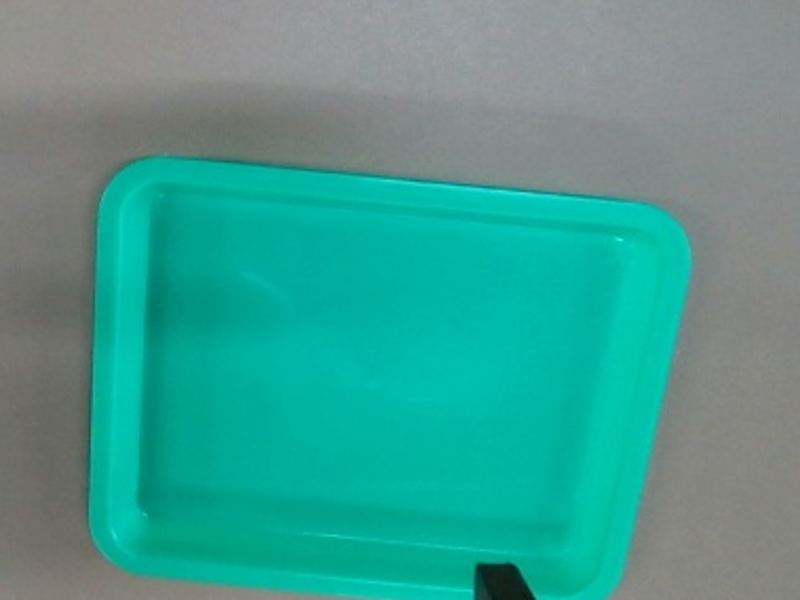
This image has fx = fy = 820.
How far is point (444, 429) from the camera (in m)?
0.51
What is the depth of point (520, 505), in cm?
52.1
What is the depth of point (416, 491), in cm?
52.1
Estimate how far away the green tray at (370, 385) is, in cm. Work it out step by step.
Actual span ~ 33.0 cm
Edge pixels: (94, 360), (657, 415)
Apparent span = sqrt((657 - 94)**2 + (415 - 360)**2) = 566 px
Depth = focal length * actual span / apparent span = 820 * 33.0 / 566 = 47.8 cm
